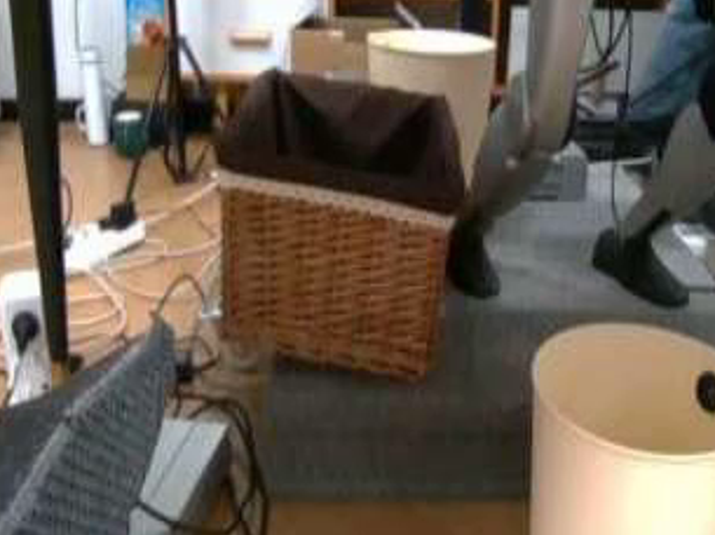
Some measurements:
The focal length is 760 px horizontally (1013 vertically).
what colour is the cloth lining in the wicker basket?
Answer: dark brown
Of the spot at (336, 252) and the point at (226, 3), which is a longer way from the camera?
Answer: the point at (226, 3)
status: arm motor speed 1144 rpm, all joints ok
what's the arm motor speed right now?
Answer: 1144 rpm
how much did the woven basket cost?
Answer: i can't tell its price from a photo.
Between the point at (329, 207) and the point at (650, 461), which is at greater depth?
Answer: the point at (329, 207)
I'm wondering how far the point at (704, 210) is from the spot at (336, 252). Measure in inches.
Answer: 39 inches
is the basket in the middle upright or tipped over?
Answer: upright
